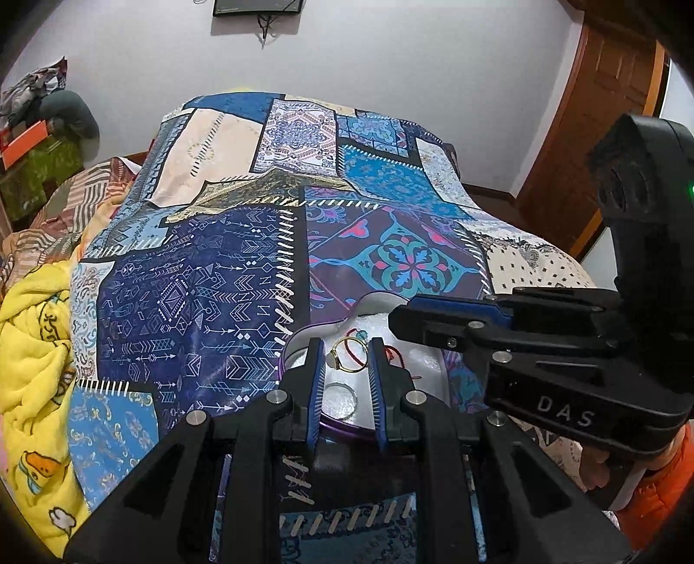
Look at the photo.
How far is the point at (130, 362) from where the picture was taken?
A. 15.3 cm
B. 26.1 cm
A.

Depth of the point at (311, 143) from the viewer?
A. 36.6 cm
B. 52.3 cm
B.

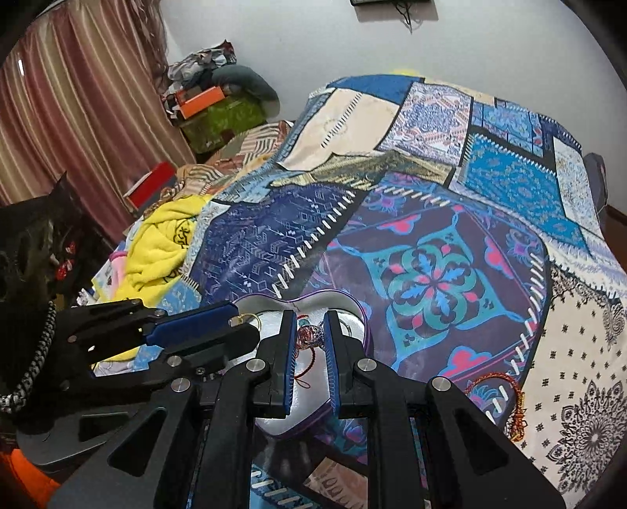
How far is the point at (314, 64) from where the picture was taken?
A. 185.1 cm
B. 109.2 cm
B.

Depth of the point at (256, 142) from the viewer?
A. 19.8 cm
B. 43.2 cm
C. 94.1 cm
C.

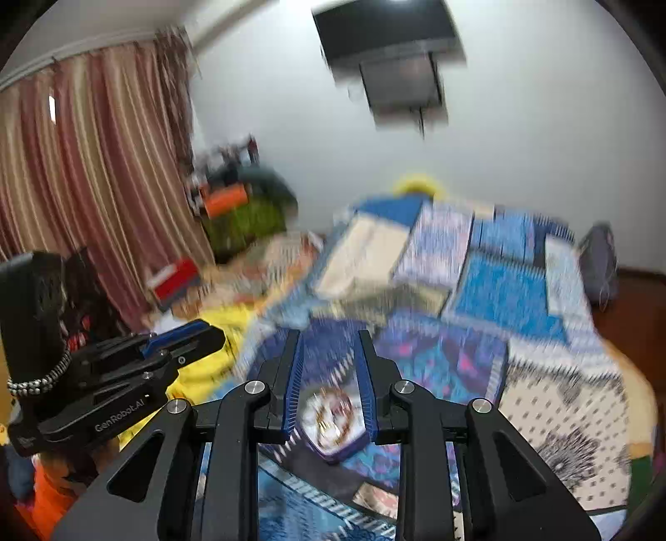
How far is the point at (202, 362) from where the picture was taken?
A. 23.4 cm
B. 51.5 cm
B.

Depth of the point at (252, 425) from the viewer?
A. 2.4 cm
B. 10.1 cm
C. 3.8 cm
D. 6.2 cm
D.

